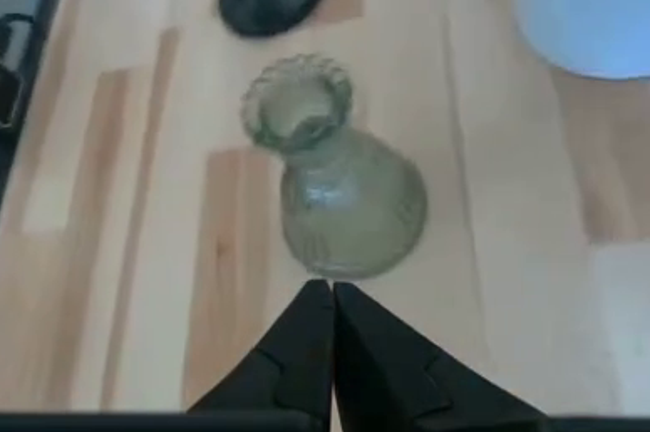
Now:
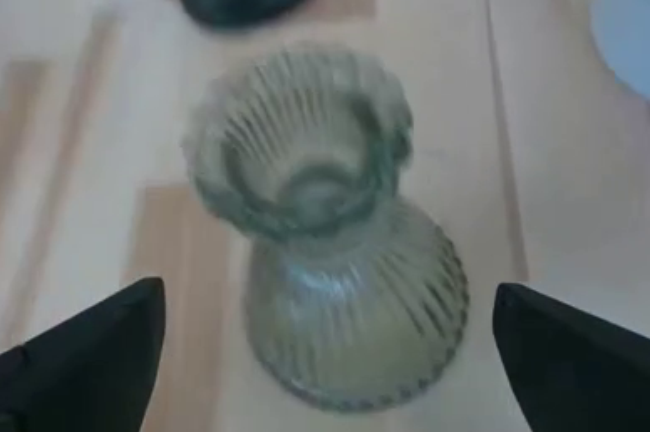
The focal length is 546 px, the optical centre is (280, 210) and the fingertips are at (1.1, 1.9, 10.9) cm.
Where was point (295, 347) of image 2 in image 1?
[313, 238]
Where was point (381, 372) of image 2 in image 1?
[369, 251]
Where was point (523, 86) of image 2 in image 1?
[467, 57]
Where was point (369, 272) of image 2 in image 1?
[352, 183]
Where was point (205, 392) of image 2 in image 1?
[259, 276]
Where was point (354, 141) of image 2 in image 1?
[325, 101]
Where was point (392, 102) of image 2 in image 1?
[341, 80]
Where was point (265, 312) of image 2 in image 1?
[293, 221]
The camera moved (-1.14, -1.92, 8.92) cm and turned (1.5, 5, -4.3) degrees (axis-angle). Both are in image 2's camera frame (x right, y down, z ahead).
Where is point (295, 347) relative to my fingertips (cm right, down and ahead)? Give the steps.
Same point in image 1: (313, 238)
Lens distortion: small
With the camera's turn undone = (313, 238) rotated by (-1.5, -5, 4.3) degrees = (263, 253)
Parallax in y = 253 - 347 = -94 px
Pixels from centre = 253 - 210 = 43 px
Depth = (focal length * move down - pixels from centre * move ahead) / parallax = (546 * (-1.92) - 43 * 8.92) / (-94) = (-1048.32 - 383.56) / (-94) = -1431.88 / (-94) = 15.2 cm
Right of the camera = (x - centre x) * depth / focal length = (295 - 280) * 15.2 / 546 = 0.4 cm
Down from the camera = (y - centre y) * depth / focal length = (347 - 210) * 15.2 / 546 = 3.8 cm
From the fingertips = (right, down, depth) - fingertips = (0.4, 3.8, 15.2) - (1.1, 1.9, 10.9) = (-0.7, 1.9, 4.3) cm
Is that point where the fingertips would close? no
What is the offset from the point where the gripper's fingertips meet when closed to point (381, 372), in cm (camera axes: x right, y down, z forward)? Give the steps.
Same point in image 1: (369, 251)
Lens distortion: small
With the camera's turn undone = (369, 251) rotated by (-1.5, -5, 4.3) degrees = (317, 270)
Parallax in y = 270 - 372 = -102 px
Pixels from centre = 270 - 210 = 60 px
Depth = (focal length * move down - pixels from centre * move ahead) / parallax = (546 * (-1.92) - 60 * 8.92) / (-102) = (-1048.32 - 535.2) / (-102) = -1583.52 / (-102) = 15.5 cm
Right of the camera = (x - centre x) * depth / focal length = (381 - 280) * 15.5 / 546 = 2.9 cm
Down from the camera = (y - centre y) * depth / focal length = (372 - 210) * 15.5 / 546 = 4.6 cm
From the fingertips = (right, down, depth) - fingertips = (2.9, 4.6, 15.5) - (1.1, 1.9, 10.9) = (1.8, 2.7, 4.6) cm
Is that point where the fingertips would close? no
